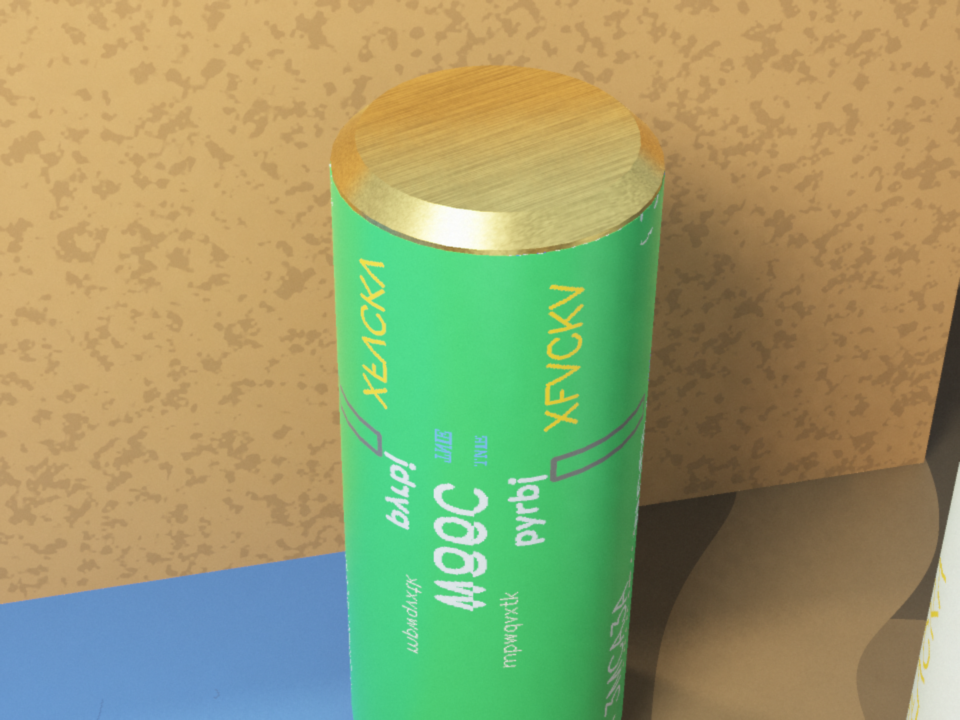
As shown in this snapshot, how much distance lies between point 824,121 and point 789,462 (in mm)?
89

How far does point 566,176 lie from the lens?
0.986 ft

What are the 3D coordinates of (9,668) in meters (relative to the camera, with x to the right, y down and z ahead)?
(-0.096, 0.063, 0.401)

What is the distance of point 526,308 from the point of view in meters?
0.298

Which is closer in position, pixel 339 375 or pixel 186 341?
pixel 339 375

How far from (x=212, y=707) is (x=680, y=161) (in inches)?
5.62

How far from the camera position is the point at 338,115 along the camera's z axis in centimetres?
36.4

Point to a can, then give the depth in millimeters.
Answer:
[492, 391], 308 millimeters

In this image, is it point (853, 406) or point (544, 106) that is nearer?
point (544, 106)

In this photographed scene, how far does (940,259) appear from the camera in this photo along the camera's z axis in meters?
0.420

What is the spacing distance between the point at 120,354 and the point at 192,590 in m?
0.062

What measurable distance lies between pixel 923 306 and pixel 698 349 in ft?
0.167

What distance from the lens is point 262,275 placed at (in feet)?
1.251

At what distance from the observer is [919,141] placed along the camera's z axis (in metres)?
0.400

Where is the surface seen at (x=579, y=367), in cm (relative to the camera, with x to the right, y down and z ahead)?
(1.6, 0.1, 30.9)

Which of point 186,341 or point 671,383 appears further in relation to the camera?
point 671,383

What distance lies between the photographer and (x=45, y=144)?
0.354m

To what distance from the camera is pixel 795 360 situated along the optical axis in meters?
0.427
